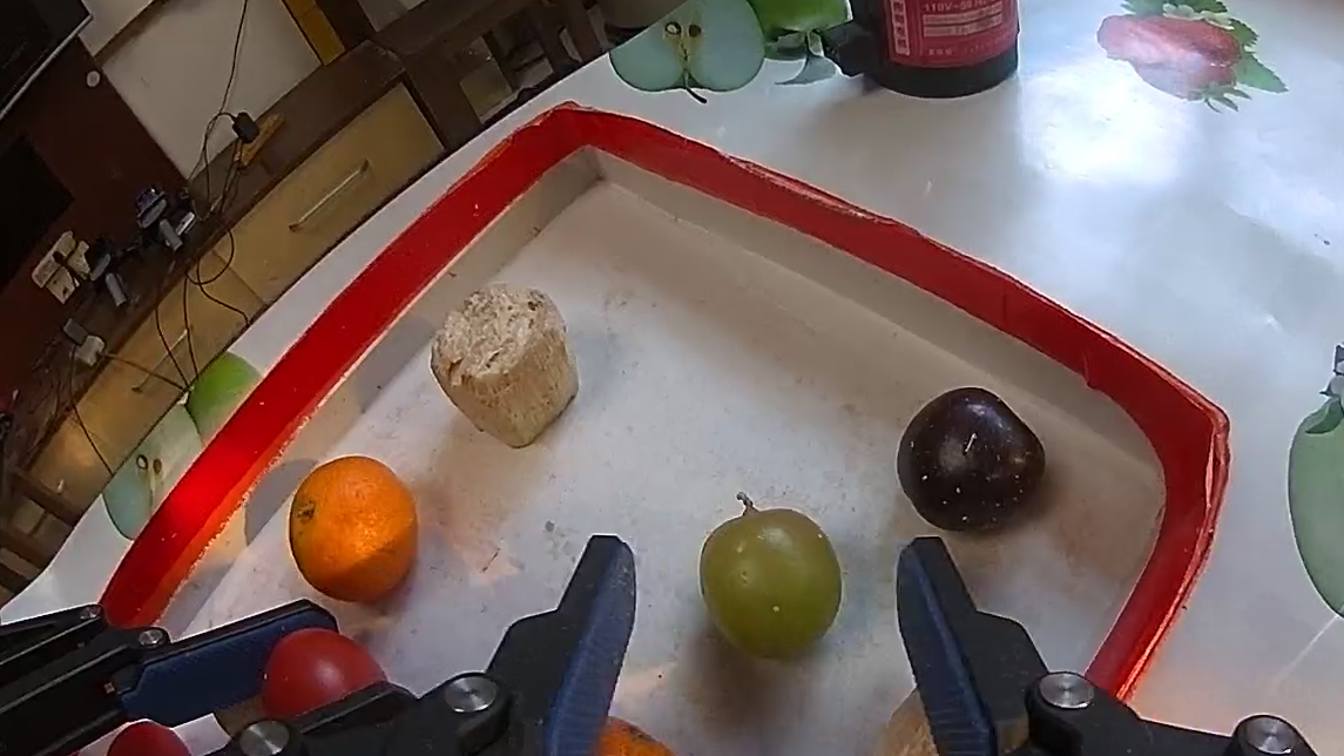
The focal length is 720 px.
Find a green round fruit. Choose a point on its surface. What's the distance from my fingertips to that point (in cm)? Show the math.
Where the fingertips would meet: at (766, 568), depth ≈ 12.9 cm
Green round fruit: at (770, 580), depth ≈ 12.2 cm
Ahead = object depth − fingertip depth = 12.2 − 12.9 = -0.7 cm
Right of the fingertips ≈ 0.1 cm
Down from the fingertips ≈ 0.0 cm
Straight-line distance = √(ahead² + right² + down²) = √((-0.7)² + 0.1² + 0.0²) = 0.7 cm
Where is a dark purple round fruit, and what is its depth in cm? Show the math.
Location: (970, 459)
Edges: (918, 411), (1016, 517)
Span in the image = √((1016 − 918)² + (517 − 411)²) = 144 px
True span ≈ 2.7 cm
Depth = focal length × true span ÷ span in the image = 720 × 2.7 ÷ 144 = 13.5 cm
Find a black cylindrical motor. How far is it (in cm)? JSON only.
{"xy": [929, 13], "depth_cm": 19.8}
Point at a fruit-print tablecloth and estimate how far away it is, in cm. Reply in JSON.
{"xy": [1211, 173], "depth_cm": 18.0}
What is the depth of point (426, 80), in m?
1.205
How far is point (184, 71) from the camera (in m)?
1.284
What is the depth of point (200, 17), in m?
1.233
